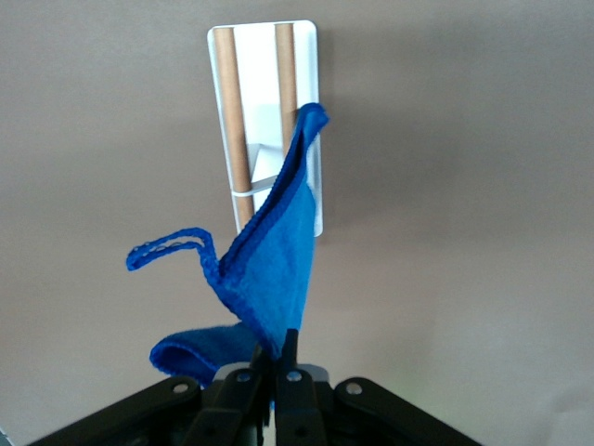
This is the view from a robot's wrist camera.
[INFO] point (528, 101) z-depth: 15 inches
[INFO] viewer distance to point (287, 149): 12 inches
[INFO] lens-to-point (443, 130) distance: 16 inches
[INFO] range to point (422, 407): 25 inches
